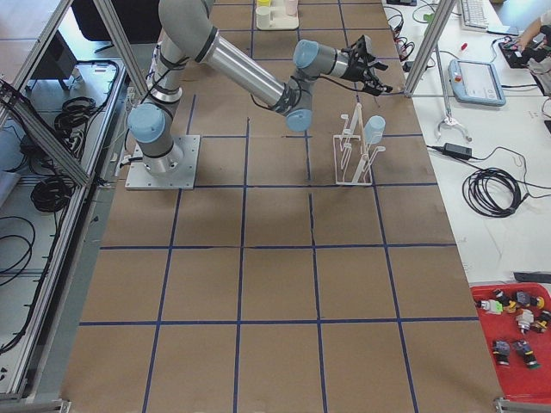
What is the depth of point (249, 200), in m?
1.151
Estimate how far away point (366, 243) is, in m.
1.063
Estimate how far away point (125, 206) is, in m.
1.144
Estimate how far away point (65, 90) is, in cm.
237.3
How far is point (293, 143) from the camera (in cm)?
127.8
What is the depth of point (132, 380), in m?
0.873
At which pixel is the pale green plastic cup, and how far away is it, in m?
(263, 15), 1.604 m
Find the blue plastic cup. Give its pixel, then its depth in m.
(374, 128), 1.121 m
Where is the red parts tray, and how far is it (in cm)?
(516, 317), 100.1 cm
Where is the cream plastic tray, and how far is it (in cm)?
(275, 15), 170.1 cm
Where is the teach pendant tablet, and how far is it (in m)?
(473, 83), 1.517 m
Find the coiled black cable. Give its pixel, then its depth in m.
(491, 192), 1.235 m
